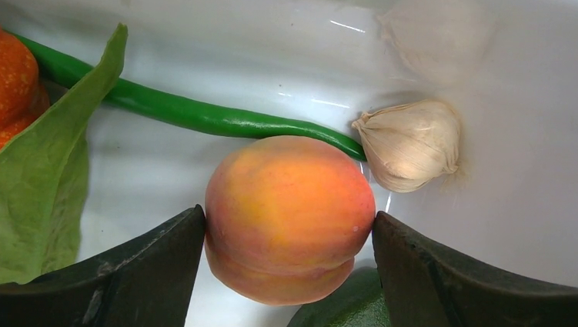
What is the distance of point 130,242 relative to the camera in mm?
100

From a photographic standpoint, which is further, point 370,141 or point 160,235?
point 370,141

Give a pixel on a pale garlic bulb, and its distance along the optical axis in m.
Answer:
[409, 144], 0.156 m

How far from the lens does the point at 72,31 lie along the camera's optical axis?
0.15 metres

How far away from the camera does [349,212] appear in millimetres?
121

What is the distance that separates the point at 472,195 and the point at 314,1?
125mm

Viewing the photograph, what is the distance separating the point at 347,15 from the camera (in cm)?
17.6

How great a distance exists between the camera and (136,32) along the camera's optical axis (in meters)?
0.16

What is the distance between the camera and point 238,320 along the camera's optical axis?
0.701 ft

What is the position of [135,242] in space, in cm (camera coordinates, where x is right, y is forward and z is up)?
(-4.6, 10.0, -2.4)

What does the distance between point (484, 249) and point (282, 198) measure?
101mm

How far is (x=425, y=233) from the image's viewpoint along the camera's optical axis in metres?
0.19

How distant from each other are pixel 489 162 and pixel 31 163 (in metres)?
0.20

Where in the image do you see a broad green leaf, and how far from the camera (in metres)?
(33, 179), 0.134 metres

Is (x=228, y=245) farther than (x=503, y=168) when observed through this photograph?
No

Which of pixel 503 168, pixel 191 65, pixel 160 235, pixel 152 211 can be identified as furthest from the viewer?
pixel 152 211

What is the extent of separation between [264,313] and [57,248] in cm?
12.5

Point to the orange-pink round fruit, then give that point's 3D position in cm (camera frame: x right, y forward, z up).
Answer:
[286, 211], at (-0.1, 11.5, -1.7)

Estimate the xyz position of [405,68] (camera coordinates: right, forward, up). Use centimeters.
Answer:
(6.2, 17.7, 5.0)

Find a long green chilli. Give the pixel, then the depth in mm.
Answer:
(195, 114), 164 mm

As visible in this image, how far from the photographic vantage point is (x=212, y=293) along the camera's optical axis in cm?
20.6
